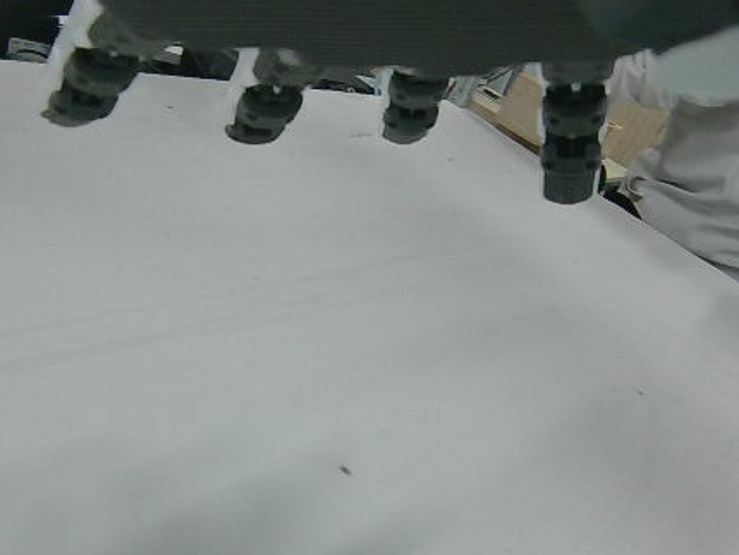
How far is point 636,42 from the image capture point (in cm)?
9.7

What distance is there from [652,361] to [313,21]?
2.537 feet

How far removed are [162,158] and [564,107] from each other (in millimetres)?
562

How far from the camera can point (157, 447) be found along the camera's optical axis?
0.410 m

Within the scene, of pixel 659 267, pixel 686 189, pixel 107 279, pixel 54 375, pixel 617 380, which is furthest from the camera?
pixel 686 189

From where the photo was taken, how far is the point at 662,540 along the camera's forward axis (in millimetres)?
546

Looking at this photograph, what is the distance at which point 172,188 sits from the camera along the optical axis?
2.186ft

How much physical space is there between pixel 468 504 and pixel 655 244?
83.0 cm

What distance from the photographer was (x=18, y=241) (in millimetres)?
506

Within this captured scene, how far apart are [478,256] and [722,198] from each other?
24.06 inches

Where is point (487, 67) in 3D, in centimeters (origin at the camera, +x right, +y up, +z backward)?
(1.6, 2.9, -10.9)

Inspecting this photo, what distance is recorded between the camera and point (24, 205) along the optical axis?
54.4 cm

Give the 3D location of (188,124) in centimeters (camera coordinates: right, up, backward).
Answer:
(-18.5, 15.6, -80.0)

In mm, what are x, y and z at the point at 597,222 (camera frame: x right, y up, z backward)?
(334, 81, -1181)

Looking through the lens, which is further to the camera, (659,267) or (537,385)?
(659,267)

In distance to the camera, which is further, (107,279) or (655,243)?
(655,243)

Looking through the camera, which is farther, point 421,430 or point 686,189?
point 686,189

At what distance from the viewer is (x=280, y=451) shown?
450 mm

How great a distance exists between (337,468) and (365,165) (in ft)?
1.741

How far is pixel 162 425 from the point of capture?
42.5cm

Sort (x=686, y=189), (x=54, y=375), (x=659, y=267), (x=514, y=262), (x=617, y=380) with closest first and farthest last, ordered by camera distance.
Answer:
(x=54, y=375) < (x=617, y=380) < (x=514, y=262) < (x=659, y=267) < (x=686, y=189)

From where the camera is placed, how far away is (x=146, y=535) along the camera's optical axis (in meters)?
0.360

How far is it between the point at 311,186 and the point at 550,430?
0.350 metres
